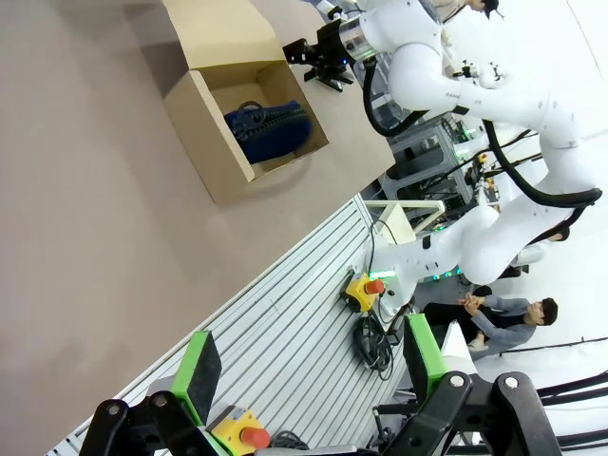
Between the spot at (432, 199) and the spot at (28, 295), what's closest to the camera? Answer: the spot at (28, 295)
What's the 3D distance the spot at (103, 382) to the spot at (269, 281)? Answer: 0.446 m
Is it more than 0.6 m from the camera to the spot at (383, 295)? Answer: yes
Checking: how far is the spot at (269, 281) from my camera right now? Answer: 0.733 m
The spot at (151, 229) to the spot at (28, 295), how far? Answer: 0.182 m
I want to know how far the spot at (523, 290) is from the spot at (383, 295). Answer: 2.439 m
